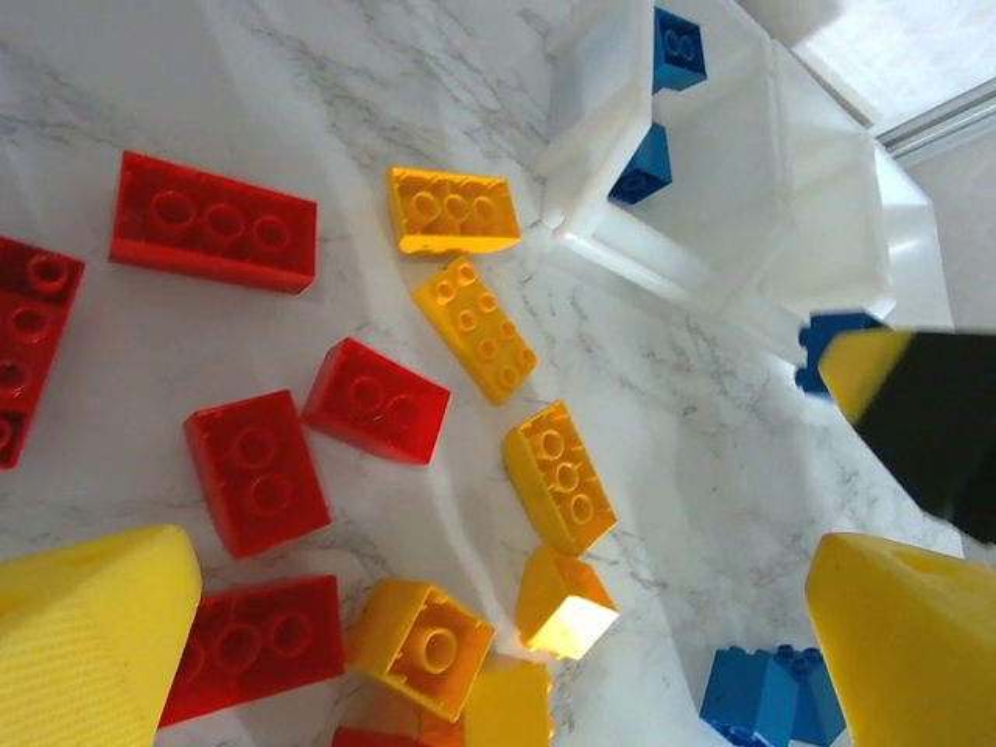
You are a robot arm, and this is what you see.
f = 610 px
Asked which side of the yellow lego near x=455, y=299 the blue lego near x=749, y=704 is on, which answer would be the truth, right or left?
Answer: right
Which half of the photo, left or right, would you crop off to keep the blue lego near x=749, y=704?
Answer: left
To move the long red lego near x=189, y=221 away from the middle of the image, do I slide it right or left?
Answer: left
If the long red lego near x=189, y=221 and the yellow lego near x=455, y=299 were packed into a tray keeping their left-to-right order from the photo, which end would the long red lego near x=189, y=221 go in, left or right?
Answer: left
Suppose one were moved onto the camera's line of sight to the other, both keeping their distances. Which of the blue lego near x=749, y=704 or the long red lego near x=189, y=221 would be blocked?
Answer: the blue lego
